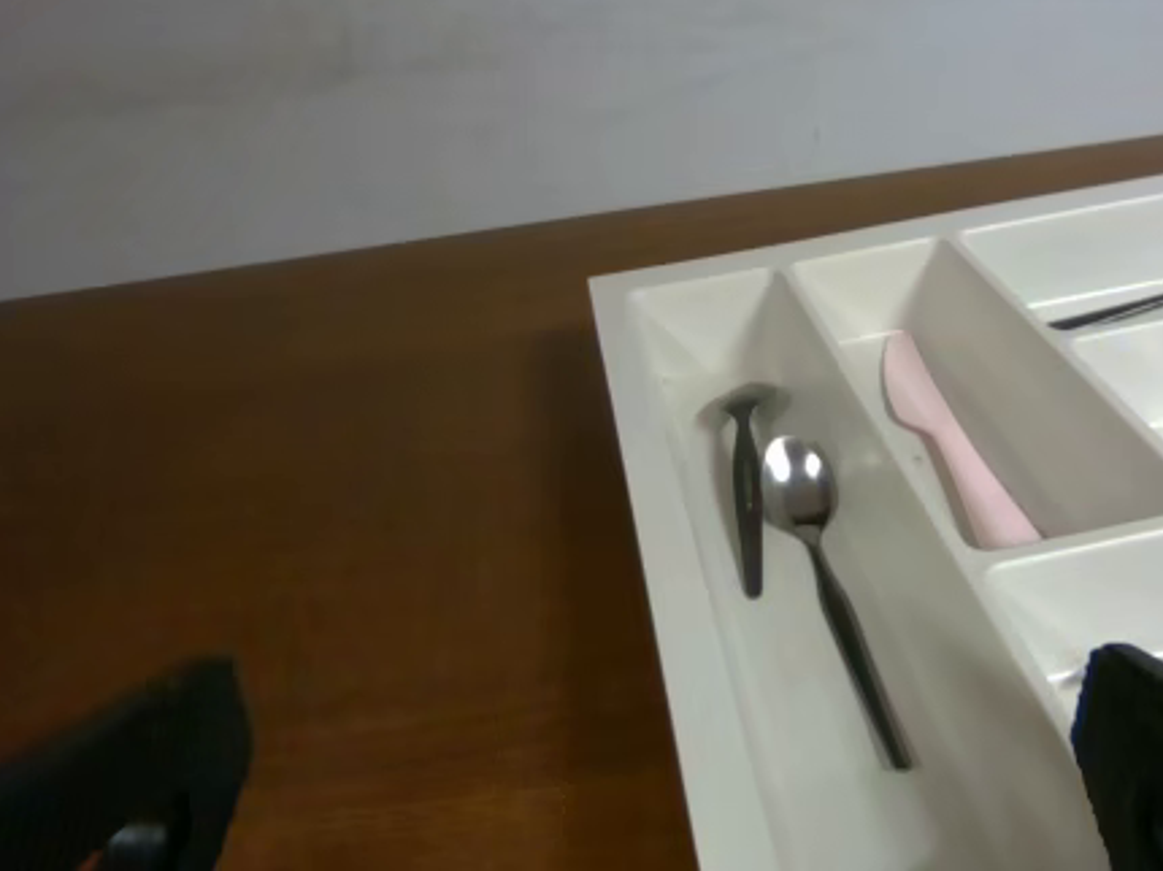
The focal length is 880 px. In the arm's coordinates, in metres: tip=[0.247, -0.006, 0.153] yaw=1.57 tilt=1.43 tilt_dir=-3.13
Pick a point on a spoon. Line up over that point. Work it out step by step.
Spoon: at (801, 493)
Going straight down, the gripper lands: below the picture
Offset right in the picture ≈ 0.036 m
Offset up in the picture ≈ 0.193 m
Picture right, in the arm's axes = (cos(yaw), sin(yaw)) = (cos(1.57), sin(1.57)) = (0.001, 1.000)
Picture up, in the arm's axes = (-sin(yaw), cos(yaw)) = (-1.000, 0.001)
Move = offset right × picture right + offset up × picture up = 0.036 × (0.001, 1.000) + 0.193 × (-1.000, 0.001) = (-0.193, 0.036) m
New position = tip + move = (0.247, -0.006) + (-0.193, 0.036) = (0.054, 0.030) m
Length of the move = √((-0.193)² + 0.036²) = 0.196 m
Lined up before the move (within 0.02 m)? 0.196 ≥ 0.02, so no
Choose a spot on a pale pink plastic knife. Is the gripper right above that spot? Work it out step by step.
Pale pink plastic knife: at (999, 520)
Going straight down, the gripper lands: below the picture
Offset right in the picture ≈ 0.108 m
Offset up in the picture ≈ 0.184 m
Picture right, in the arm's axes = (cos(yaw), sin(yaw)) = (cos(1.57), sin(1.57)) = (0.001, 1.000)
Picture up, in the arm's axes = (-sin(yaw), cos(yaw)) = (-1.000, 0.001)
Move = offset right × picture right + offset up × picture up = 0.108 × (0.001, 1.000) + 0.184 × (-1.000, 0.001) = (-0.184, 0.108) m
New position = tip + move = (0.247, -0.006) + (-0.184, 0.108) = (0.063, 0.102) m
Length of the move = √((-0.184)² + 0.108²) = 0.213 m
Lined up (within 0.02 m)? 0.213 ≥ 0.02, so no
